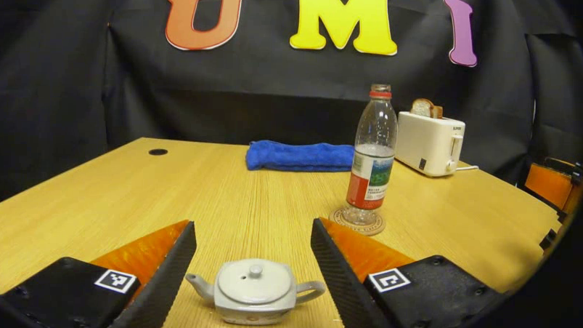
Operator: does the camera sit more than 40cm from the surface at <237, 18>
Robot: Yep.
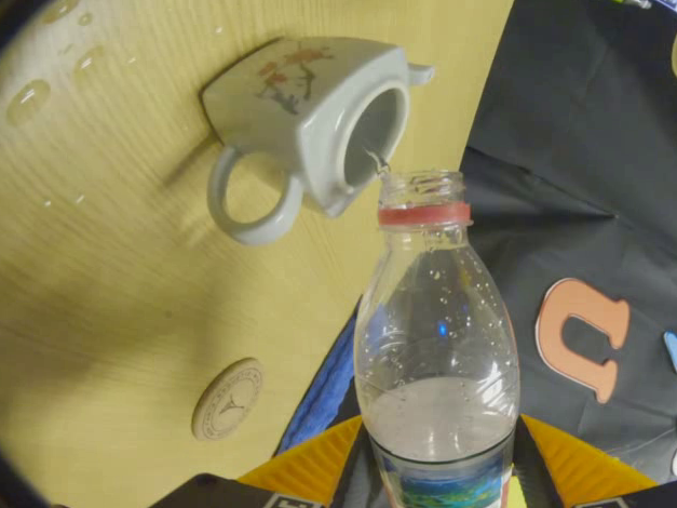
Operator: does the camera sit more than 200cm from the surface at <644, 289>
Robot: Nope.
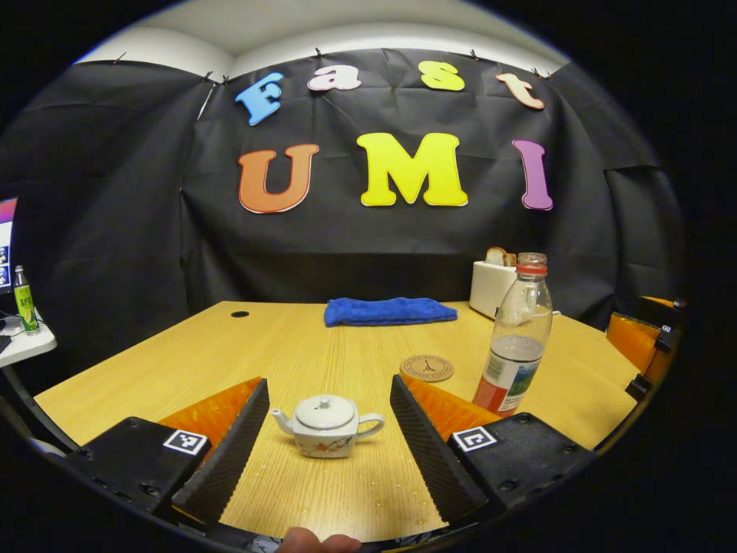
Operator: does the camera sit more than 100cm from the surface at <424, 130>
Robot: Nope.
